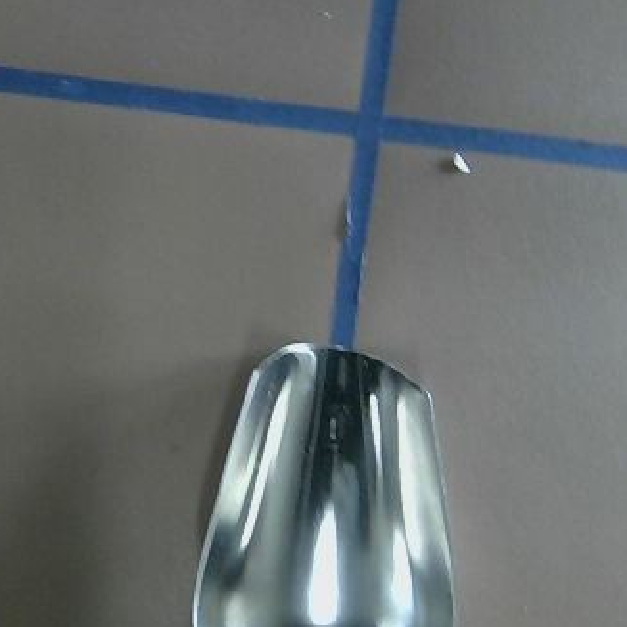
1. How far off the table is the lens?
It's 36.2 centimeters up.
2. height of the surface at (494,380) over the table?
It's 0.0 centimeters up.
